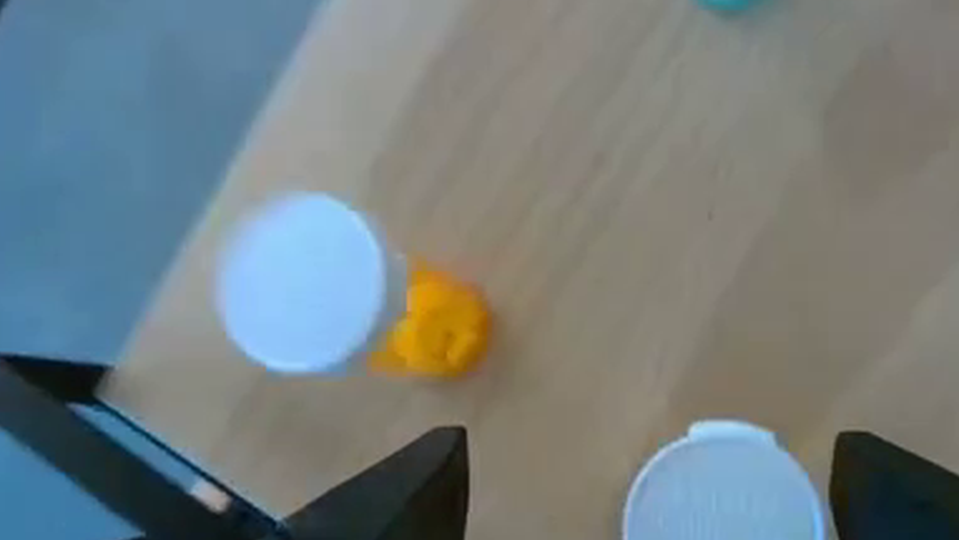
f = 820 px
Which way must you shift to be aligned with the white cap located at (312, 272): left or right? left
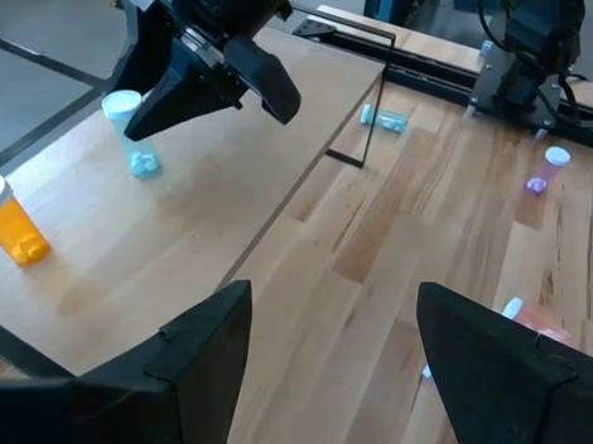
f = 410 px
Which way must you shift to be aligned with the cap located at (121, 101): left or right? left
